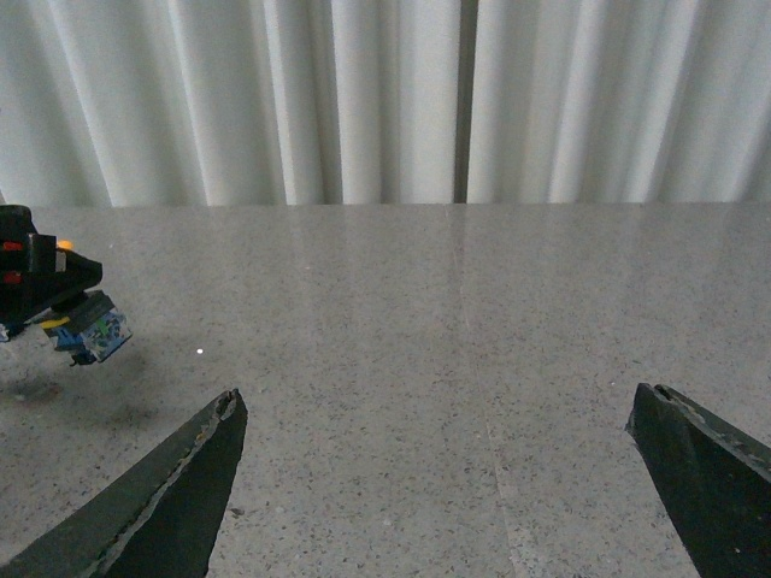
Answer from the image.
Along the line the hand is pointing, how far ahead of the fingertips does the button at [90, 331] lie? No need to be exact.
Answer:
The approach-axis offset between the TCP and the button at [90, 331] is 168 millimetres.
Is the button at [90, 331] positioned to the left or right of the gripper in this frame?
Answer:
From the hand's current position, the button at [90, 331] is to the left.
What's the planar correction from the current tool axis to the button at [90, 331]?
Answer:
The in-plane displacement from the gripper axis to the button at [90, 331] amounts to 192 millimetres left and 99 millimetres down.
